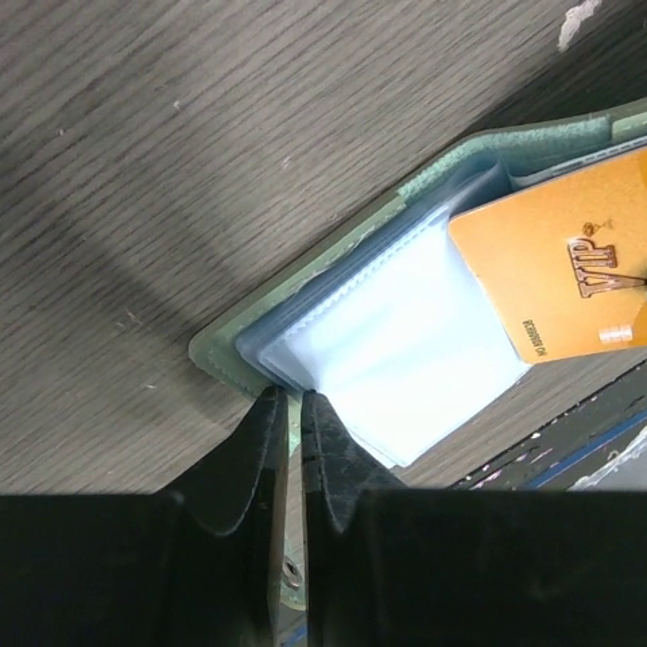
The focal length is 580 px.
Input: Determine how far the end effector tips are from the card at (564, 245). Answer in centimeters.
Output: 7.5 cm
